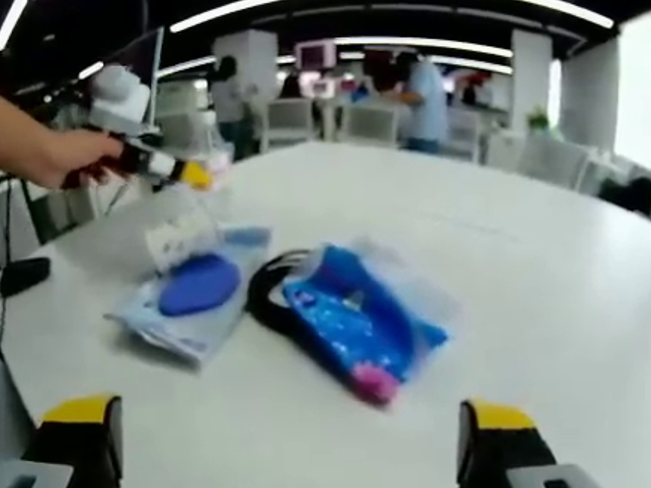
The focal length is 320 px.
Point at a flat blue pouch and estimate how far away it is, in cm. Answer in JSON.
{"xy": [187, 294], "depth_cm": 31.5}
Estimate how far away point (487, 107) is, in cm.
430.8
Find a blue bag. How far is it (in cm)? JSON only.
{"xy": [359, 318], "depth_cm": 25.0}
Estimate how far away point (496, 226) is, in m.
0.46
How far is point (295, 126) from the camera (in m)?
2.81
